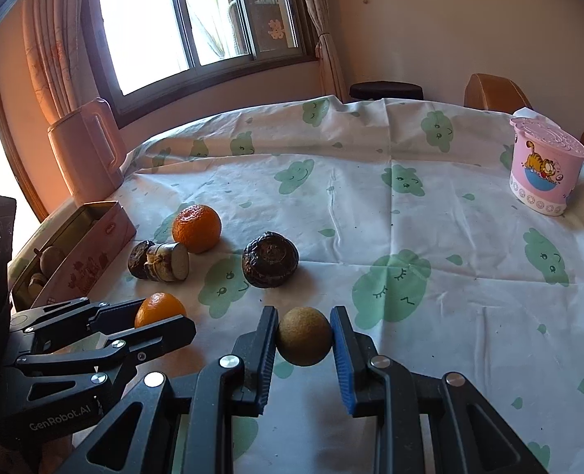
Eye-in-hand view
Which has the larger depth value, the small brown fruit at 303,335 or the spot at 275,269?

I'd go with the spot at 275,269.

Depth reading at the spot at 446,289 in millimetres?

Looks like 140mm.

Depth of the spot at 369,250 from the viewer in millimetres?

180mm.

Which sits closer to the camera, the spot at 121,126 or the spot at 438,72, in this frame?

The spot at 121,126 is closer.

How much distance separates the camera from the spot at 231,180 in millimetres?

It's roughly 323mm from the lens.

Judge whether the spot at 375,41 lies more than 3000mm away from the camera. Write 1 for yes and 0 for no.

0

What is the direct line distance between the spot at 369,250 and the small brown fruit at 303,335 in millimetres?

approx 102mm

